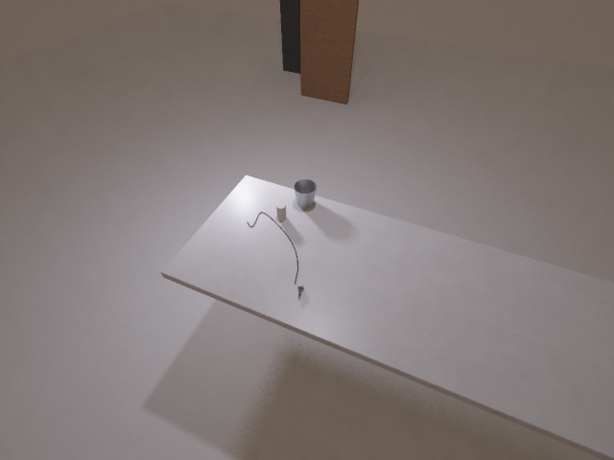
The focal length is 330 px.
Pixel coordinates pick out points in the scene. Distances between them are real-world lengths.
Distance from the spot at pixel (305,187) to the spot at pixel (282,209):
14.9 centimeters
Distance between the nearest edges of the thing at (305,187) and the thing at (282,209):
5.8 centimeters
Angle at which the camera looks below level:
48°
